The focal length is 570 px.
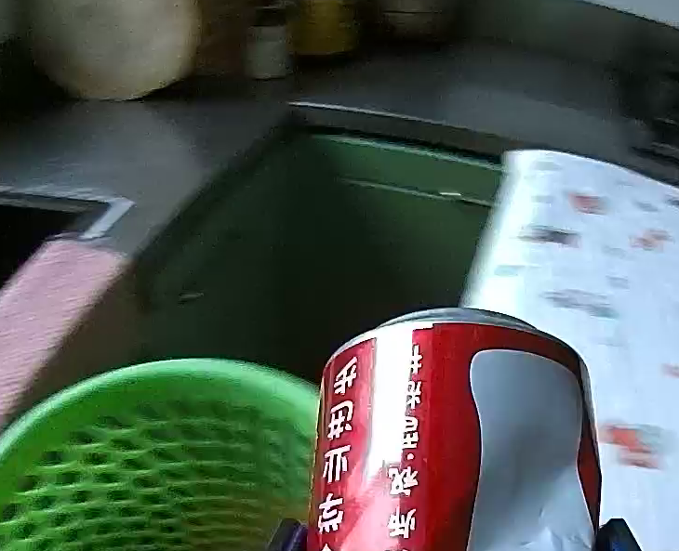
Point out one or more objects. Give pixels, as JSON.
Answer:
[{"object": "green mesh basket", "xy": [113, 528]}]

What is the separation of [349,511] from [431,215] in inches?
27.61

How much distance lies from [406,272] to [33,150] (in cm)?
56.3

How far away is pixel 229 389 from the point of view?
13.07 inches

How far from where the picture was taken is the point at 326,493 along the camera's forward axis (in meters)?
0.10

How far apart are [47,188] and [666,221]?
657mm

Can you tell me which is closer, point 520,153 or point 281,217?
point 520,153

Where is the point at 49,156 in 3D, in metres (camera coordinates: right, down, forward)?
(-0.369, -0.163, 0.653)

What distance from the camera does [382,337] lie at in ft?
0.38

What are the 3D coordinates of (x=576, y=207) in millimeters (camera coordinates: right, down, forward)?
(220, -70, 512)

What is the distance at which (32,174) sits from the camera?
2.034ft

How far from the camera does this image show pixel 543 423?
0.10 meters

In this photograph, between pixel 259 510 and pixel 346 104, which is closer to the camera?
pixel 259 510

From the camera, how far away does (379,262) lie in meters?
0.85

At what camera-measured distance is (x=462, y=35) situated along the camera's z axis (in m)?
1.07

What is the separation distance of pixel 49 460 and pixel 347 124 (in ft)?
1.84

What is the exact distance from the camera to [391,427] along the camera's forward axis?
0.332 ft

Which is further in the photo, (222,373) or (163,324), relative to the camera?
(163,324)
